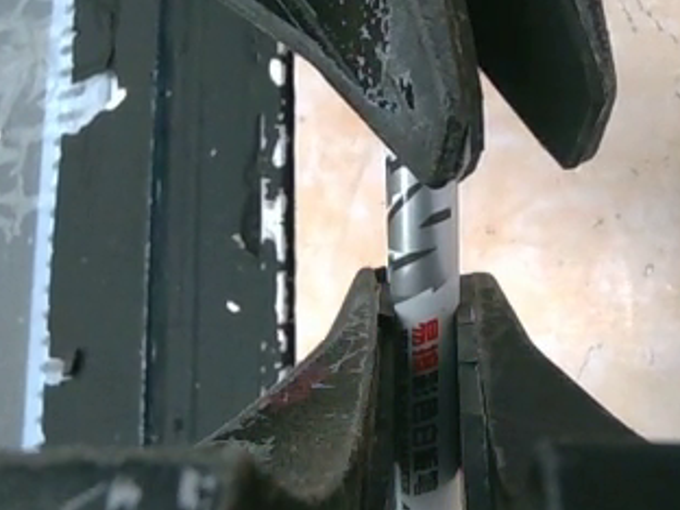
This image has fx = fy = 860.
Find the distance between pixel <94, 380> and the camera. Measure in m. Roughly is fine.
0.37 m
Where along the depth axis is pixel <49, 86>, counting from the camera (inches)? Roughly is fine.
16 in
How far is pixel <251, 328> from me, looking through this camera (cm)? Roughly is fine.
34 cm
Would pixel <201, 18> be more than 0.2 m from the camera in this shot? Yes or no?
yes
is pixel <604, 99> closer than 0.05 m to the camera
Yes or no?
no
